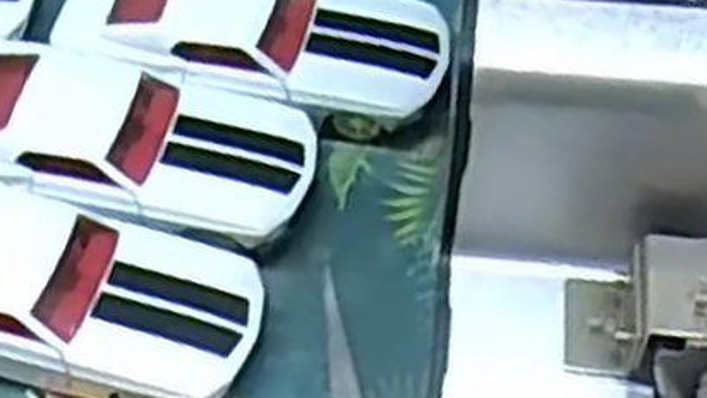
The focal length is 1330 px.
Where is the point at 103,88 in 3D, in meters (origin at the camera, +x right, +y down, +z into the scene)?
(-0.079, -0.035, 0.414)

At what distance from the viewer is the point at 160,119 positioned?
0.415m

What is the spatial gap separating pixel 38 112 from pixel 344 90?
0.325 ft

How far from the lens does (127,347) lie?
37.5 centimetres

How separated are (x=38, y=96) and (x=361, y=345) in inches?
4.99

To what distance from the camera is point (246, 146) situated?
420mm

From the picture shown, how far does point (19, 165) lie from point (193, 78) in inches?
2.45

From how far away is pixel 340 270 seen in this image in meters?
0.415

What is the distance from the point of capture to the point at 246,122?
424 millimetres

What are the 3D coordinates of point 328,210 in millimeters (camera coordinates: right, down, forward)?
(-8, 4, 428)

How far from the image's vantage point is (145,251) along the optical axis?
393 millimetres

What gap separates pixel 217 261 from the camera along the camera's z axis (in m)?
0.394

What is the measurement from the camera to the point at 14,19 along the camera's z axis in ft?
1.492

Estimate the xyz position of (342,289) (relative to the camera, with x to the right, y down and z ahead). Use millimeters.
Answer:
(-4, 28, 411)

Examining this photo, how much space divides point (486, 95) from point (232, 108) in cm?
15.7

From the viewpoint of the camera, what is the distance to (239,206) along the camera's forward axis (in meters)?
0.406
